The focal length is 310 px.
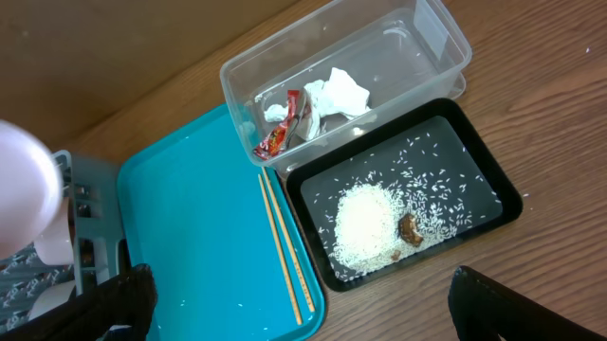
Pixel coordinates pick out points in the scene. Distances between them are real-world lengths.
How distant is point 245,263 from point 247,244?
3.0 centimetres

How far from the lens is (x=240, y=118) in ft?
1.55

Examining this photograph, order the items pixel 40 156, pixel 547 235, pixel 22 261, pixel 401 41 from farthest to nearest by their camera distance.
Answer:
pixel 22 261 → pixel 401 41 → pixel 40 156 → pixel 547 235

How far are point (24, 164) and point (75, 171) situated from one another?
11.4 centimetres

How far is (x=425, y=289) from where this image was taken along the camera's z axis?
1.351 ft

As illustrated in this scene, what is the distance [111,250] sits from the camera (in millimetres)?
527

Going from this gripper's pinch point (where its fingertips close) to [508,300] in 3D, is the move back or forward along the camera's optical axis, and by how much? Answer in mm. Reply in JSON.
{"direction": "back", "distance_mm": 25}

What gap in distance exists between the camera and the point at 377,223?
448 millimetres

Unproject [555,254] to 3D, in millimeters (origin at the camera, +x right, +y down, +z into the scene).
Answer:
(316, 106, 379)

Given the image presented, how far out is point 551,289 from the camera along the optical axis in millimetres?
372

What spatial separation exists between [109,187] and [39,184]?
16.3 centimetres

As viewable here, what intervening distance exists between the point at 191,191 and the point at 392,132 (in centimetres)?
36.2

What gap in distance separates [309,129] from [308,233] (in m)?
0.16

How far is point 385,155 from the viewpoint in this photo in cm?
46.9

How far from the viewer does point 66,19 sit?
45.7cm

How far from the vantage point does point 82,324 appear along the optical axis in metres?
0.07

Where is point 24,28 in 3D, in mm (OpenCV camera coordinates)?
(-405, -205, 447)

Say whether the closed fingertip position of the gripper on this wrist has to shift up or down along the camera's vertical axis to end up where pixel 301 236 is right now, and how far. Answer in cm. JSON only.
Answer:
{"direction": "down", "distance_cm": 6.8}

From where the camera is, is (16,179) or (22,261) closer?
(16,179)

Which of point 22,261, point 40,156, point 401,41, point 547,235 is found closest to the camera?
point 547,235

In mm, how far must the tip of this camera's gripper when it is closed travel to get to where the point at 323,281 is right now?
383

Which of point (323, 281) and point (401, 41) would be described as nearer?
point (323, 281)

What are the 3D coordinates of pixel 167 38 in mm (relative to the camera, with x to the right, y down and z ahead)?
(-242, -237, 554)

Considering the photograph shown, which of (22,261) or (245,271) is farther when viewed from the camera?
(22,261)

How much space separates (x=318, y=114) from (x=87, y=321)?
453 millimetres

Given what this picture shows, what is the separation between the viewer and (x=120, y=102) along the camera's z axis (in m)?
0.65

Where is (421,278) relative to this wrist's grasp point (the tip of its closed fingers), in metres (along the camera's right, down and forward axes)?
(0.164, 0.113, 0.322)
